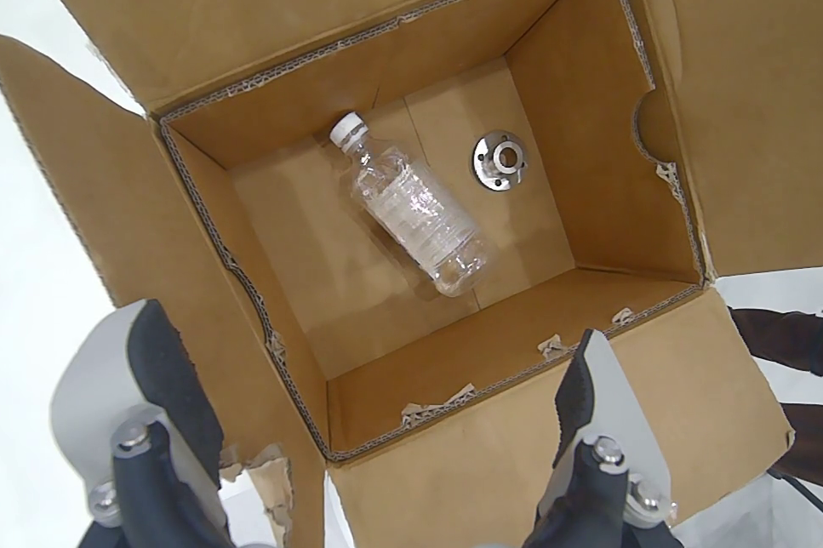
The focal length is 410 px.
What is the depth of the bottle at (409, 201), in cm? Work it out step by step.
True span ≈ 18.8 cm
Opposite edges: (337, 122), (479, 279)
Span in pixels = √((479 − 337)² + (279 − 122)²) = 212 px
Distance = focal length × true span / span in pixels = 410 × 18.8 / 212 = 36.4 cm
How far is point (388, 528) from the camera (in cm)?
25.4
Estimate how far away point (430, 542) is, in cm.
25.1
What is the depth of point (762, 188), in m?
0.24
